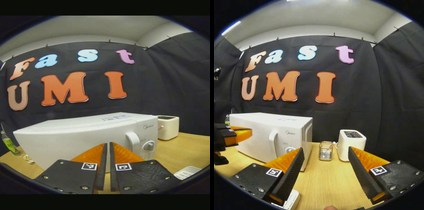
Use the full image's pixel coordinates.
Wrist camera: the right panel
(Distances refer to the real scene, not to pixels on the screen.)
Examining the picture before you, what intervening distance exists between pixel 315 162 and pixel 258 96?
2.706 feet

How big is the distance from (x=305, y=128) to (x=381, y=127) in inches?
25.68

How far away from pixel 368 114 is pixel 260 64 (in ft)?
4.122

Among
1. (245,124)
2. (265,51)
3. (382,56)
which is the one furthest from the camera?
(265,51)

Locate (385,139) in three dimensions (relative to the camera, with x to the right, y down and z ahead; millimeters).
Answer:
(536, 319, 560)

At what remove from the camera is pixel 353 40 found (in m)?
0.802

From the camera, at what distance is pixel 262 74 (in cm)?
79.7

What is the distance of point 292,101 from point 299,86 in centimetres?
16.3

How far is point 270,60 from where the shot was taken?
80.5cm

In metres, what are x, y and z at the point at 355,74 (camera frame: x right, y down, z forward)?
(0.333, -0.319, 0.762)

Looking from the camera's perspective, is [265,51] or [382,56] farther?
[265,51]

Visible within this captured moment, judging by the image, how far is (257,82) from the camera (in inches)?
31.22

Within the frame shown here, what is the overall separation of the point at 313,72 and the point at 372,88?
0.564m

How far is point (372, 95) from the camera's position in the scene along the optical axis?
2.423 ft

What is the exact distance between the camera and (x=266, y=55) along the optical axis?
0.815m

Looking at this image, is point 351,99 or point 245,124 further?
point 351,99

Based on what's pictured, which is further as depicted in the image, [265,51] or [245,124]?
[265,51]

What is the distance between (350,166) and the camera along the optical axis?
327mm

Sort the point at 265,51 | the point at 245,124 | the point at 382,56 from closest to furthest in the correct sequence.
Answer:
the point at 245,124, the point at 382,56, the point at 265,51

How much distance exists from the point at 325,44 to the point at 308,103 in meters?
0.747

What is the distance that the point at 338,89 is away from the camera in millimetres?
760

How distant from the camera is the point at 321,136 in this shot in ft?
2.439

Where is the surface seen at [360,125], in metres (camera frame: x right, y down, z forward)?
(0.354, 0.200, 0.727)
